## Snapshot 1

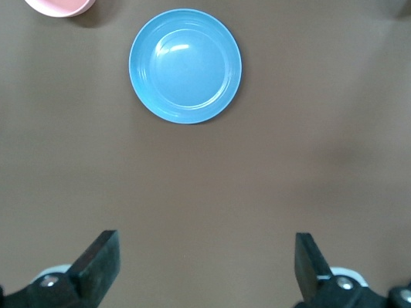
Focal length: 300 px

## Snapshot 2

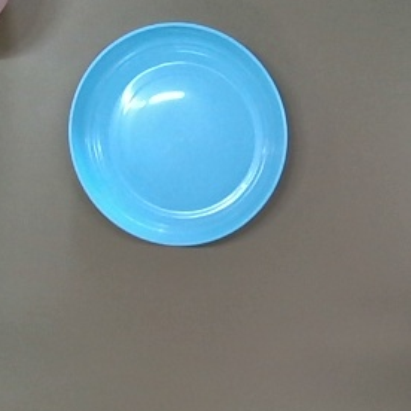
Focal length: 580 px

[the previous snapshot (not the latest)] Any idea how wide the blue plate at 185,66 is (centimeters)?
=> 20.2
